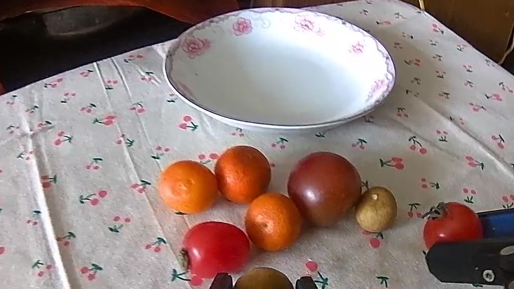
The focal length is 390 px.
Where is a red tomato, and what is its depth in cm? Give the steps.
Location: (216, 250)
Endpoints: (185, 254), (248, 241)
Size in the image = √((248 − 185)² + (254 − 241)²) = 64 px
Actual size ≈ 3.4 cm
Depth = focal length × actual size / size in the image = 390 × 3.4 / 64 = 20.7 cm
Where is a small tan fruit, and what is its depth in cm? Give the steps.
Location: (377, 209)
Endpoints: (366, 230), (388, 189)
Size in the image = √((388 − 366)² + (230 − 189)²) = 47 px
Actual size ≈ 2.7 cm
Depth = focal length × actual size / size in the image = 390 × 2.7 / 47 = 22.4 cm
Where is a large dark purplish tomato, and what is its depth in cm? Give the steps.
Location: (325, 188)
Endpoints: (304, 158), (346, 215)
Size in the image = √((346 − 304)² + (215 − 158)²) = 71 px
Actual size ≈ 4.0 cm
Depth = focal length × actual size / size in the image = 390 × 4.0 / 71 = 22.0 cm
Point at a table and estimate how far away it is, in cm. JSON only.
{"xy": [1, 197], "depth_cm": 23.1}
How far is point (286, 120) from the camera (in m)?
0.284
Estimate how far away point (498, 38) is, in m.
0.538
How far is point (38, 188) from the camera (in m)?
0.239
